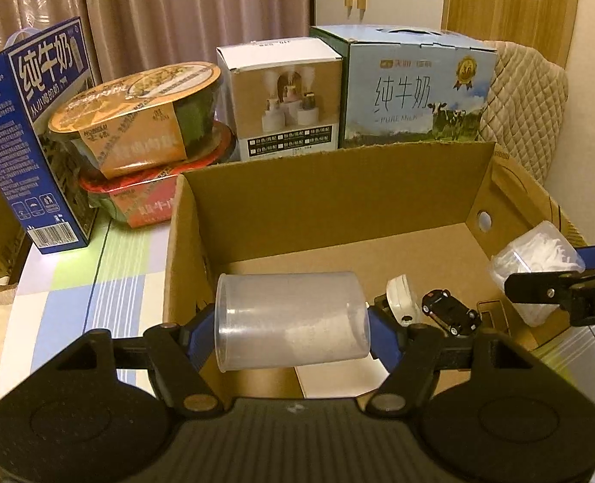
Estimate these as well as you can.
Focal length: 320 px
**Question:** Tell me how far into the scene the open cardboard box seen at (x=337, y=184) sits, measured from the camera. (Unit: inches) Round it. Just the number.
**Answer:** 12

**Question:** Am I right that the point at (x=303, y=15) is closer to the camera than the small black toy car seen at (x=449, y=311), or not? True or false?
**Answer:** False

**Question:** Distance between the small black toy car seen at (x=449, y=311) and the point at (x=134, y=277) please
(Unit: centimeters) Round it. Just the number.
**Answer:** 34

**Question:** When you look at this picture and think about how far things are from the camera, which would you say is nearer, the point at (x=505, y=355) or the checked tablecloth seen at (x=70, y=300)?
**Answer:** point at (x=505, y=355)

